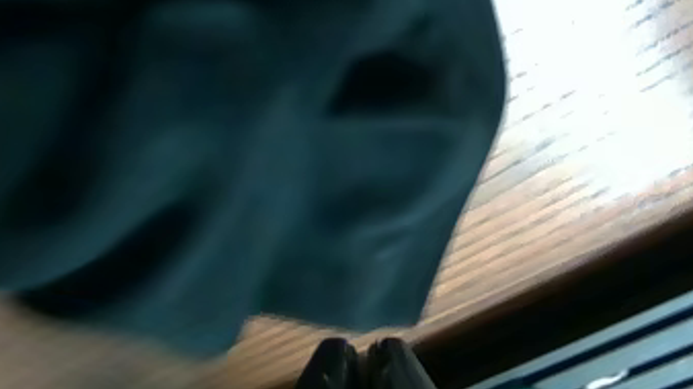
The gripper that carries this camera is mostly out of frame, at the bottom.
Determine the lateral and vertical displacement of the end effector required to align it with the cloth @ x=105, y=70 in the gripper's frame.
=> Left: 5.3 cm; up: 2.3 cm
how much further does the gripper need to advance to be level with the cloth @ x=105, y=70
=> About 6.0 cm
